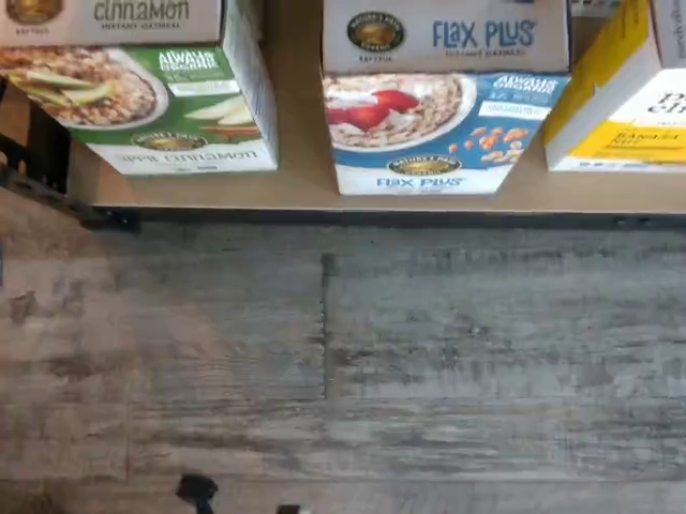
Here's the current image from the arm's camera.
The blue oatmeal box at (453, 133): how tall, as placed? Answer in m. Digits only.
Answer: 0.196
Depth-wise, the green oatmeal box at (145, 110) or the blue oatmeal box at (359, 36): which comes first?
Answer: blue oatmeal box
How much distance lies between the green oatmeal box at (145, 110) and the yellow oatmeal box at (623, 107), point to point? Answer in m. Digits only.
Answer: 0.280
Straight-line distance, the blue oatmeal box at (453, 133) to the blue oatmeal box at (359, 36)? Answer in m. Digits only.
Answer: 0.091
